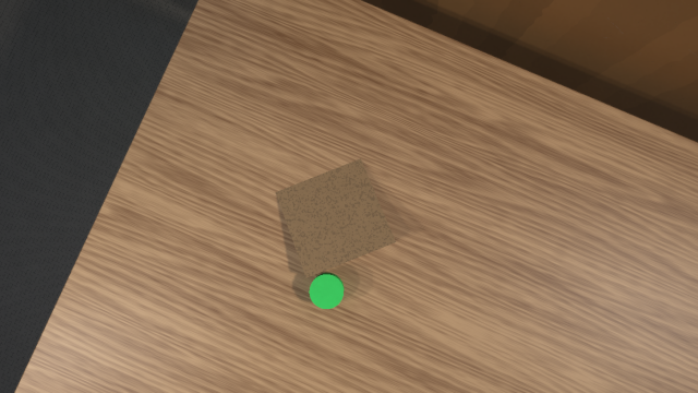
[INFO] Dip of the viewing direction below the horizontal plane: 86 deg
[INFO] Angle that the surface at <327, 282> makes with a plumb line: 89 deg
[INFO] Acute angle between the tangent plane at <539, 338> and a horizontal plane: 0 deg
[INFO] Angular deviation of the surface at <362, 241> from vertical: 78 deg
